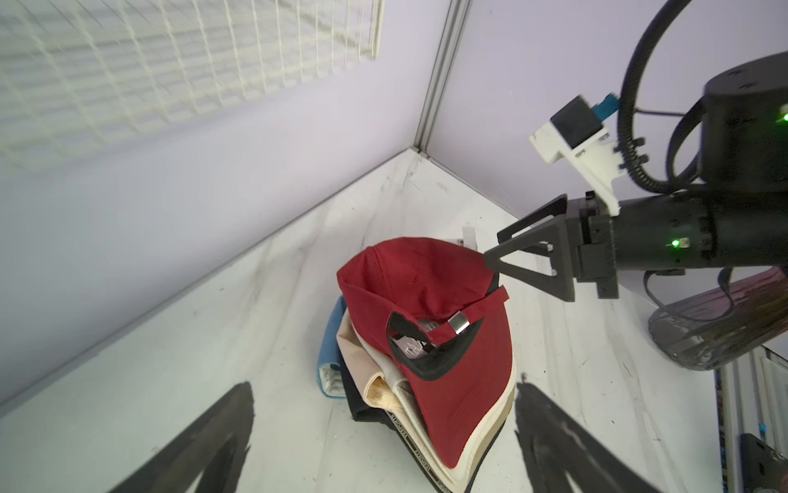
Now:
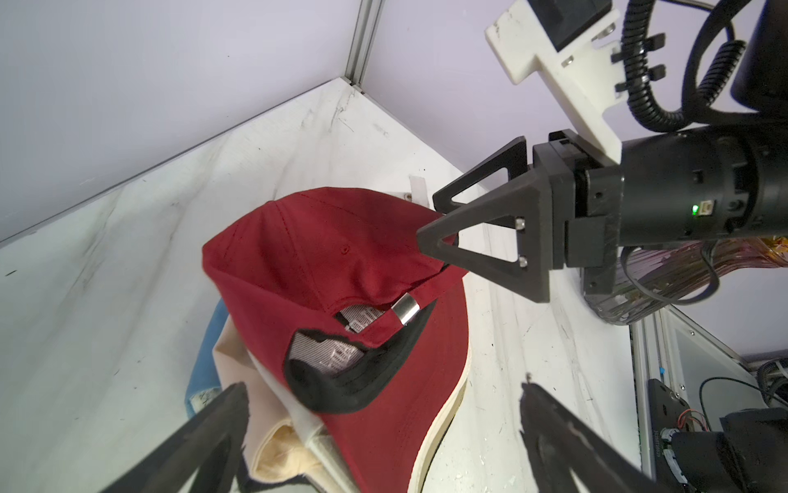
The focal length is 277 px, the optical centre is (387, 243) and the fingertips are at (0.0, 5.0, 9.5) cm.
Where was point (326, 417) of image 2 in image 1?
[405, 372]
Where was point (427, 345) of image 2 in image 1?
[477, 354]
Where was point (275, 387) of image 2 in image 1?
[373, 354]
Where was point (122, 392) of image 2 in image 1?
[274, 365]
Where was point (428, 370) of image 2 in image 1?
[478, 373]
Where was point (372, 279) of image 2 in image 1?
[434, 301]
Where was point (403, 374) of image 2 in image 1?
[457, 369]
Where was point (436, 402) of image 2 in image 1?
[486, 402]
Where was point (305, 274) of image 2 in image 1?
[389, 293]
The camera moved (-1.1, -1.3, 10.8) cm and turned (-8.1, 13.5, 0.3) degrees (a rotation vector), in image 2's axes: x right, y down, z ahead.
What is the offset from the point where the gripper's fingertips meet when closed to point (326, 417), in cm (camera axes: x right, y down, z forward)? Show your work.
Match in image 1: (405, 372)
Lens distortion: small
Corrected for the turn = (405, 372) rotated by (8.1, -13.5, -0.3) degrees = (340, 328)
Parallax in y = 328 - 417 = -89 px
Pixels from centre = 328 - 243 = 85 px
Depth = (focal length * move down - pixels from centre * move ahead) / parallax = (277 * (-1.3) - 85 * 10.8) / (-89) = (-360.1 - 918) / (-89) = -1278.1 / (-89) = 14.4 cm
Right of the camera: about -3.2 cm
Down from the camera: about 8.5 cm
Offset = (right, down, depth) - fingertips = (-3.2, 8.5, 14.4) - (0.0, 5.0, 9.5) = (-3.2, 3.5, 4.9) cm
Is that point where the fingertips would close? no
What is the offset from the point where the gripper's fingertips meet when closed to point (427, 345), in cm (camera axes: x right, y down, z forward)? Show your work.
Match in image 1: (477, 354)
Lens distortion: small, but non-square pixels can throw off triangulation
Depth: about 24.7 cm
Right of the camera: about 3.6 cm
Down from the camera: about 8.6 cm
Offset = (right, down, depth) - fingertips = (3.6, 8.6, 24.7) - (0.0, 5.0, 9.5) = (3.6, 3.6, 15.2) cm
Is that point where the fingertips would close? no
